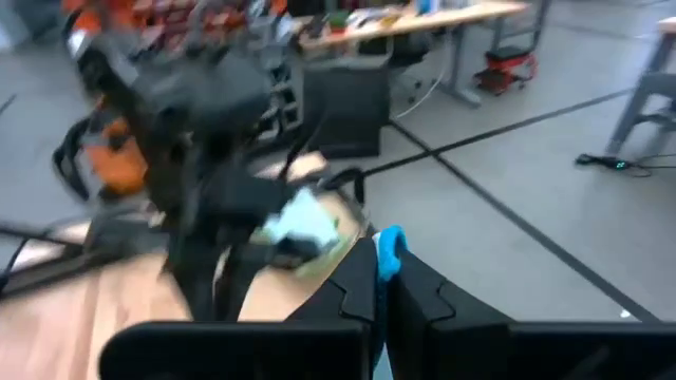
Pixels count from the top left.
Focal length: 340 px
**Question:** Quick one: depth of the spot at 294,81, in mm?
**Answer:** 2432 mm.

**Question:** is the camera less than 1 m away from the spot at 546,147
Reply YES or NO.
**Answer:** NO.

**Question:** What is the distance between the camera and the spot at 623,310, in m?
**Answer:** 1.458 m.

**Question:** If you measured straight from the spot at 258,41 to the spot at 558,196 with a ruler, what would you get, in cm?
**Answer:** 212.0 cm.

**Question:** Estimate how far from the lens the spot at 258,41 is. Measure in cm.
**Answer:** 219.7 cm.

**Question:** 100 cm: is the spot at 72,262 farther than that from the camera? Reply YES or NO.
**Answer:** NO.

